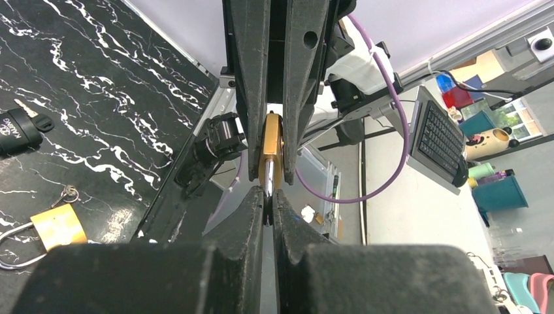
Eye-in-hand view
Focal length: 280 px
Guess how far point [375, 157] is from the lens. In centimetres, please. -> 305.4
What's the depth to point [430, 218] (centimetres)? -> 231.6
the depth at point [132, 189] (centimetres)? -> 51.7
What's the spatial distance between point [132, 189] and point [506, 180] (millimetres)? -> 2597
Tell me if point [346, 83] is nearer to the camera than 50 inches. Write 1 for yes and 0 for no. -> 1
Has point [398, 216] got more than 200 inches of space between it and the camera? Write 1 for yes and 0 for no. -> 0
